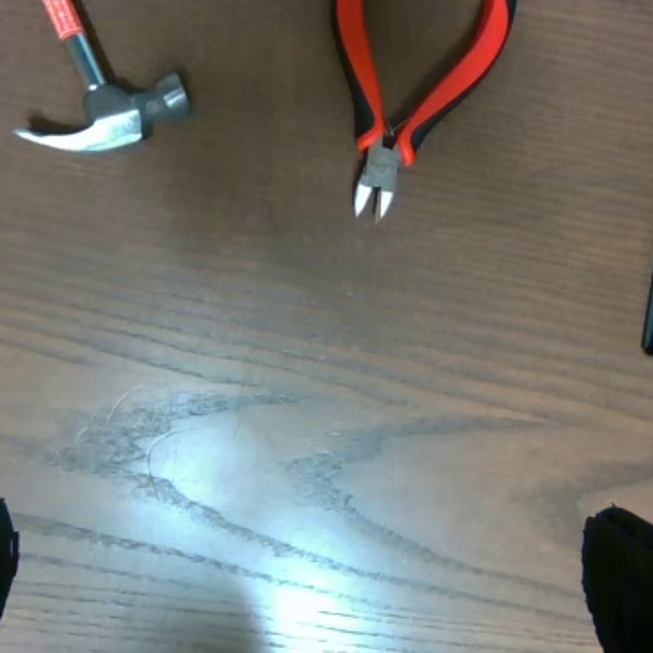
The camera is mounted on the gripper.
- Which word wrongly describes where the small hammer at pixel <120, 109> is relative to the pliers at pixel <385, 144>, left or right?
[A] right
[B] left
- A
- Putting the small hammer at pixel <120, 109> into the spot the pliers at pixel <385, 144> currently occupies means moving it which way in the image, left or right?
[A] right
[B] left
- A
